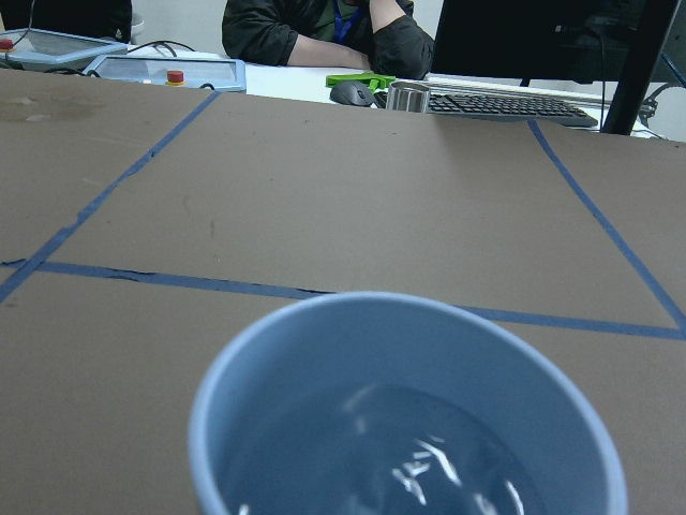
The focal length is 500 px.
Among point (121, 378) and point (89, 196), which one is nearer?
point (121, 378)

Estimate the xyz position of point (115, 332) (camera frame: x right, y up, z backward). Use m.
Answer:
(-0.119, -0.039, -0.257)

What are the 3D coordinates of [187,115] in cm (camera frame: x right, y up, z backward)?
(-17.4, 15.5, -54.9)

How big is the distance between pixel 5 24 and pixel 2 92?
1.01 metres

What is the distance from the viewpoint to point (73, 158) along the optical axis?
431mm

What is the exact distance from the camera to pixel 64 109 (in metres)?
0.53

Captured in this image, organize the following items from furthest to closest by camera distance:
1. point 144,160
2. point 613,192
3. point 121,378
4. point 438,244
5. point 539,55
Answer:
point 539,55, point 613,192, point 144,160, point 438,244, point 121,378

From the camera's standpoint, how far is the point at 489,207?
1.387ft

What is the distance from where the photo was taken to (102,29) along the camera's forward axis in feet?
5.09

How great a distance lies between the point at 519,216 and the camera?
41.4cm

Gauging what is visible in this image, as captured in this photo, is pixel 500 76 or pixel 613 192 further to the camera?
pixel 500 76

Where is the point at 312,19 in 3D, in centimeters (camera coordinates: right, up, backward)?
(-8.1, 59.6, -125.2)

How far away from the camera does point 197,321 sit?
0.882 feet

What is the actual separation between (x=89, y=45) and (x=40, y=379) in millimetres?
1071

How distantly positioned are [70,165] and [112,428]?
29.0cm

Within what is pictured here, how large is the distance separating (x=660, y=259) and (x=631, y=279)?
0.05 m

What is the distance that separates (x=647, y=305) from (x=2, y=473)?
0.36 metres

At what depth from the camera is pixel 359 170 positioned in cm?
46.5

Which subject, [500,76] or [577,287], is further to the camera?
[500,76]

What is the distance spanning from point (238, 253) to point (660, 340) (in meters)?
0.26

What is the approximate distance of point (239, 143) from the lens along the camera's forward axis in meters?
0.49

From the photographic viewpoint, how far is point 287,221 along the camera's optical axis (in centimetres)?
37.0

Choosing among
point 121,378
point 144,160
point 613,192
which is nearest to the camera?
point 121,378
